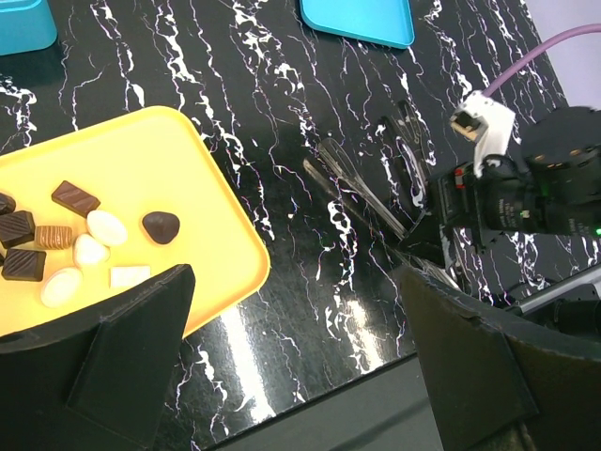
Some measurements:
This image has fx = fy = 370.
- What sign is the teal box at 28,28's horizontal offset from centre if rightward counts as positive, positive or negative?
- Negative.
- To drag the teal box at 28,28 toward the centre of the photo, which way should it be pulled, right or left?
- Right.
